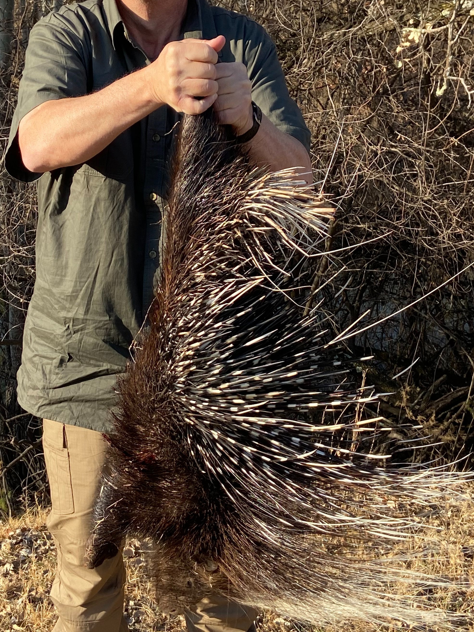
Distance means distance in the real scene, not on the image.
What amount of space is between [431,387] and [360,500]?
4.17 metres

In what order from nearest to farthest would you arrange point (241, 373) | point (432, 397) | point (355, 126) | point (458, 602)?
point (241, 373)
point (458, 602)
point (355, 126)
point (432, 397)

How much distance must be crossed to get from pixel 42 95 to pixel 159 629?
2741mm

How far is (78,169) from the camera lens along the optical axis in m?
2.61

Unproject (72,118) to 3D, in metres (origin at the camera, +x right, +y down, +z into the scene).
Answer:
(-0.47, -0.57, 2.20)

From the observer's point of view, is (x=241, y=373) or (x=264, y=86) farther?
(x=264, y=86)

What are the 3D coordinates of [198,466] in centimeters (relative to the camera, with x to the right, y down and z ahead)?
(-12, 45, 234)

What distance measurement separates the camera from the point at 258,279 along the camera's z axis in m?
2.18

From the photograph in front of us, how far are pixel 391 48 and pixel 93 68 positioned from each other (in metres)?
3.62

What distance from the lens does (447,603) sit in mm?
3611

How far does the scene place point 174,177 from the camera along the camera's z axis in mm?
2221

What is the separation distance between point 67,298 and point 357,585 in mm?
1334

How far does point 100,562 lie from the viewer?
8.98ft

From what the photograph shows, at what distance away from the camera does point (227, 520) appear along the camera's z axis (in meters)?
2.39

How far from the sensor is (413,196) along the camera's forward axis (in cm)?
555

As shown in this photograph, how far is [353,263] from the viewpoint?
624 cm

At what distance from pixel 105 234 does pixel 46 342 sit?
0.46 m

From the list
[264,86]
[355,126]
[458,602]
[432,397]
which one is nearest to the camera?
[264,86]

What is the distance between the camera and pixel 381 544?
2574 millimetres

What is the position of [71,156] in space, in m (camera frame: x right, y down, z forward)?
(-0.49, -0.47, 2.26)

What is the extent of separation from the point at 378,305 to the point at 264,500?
14.7ft

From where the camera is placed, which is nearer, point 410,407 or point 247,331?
point 247,331
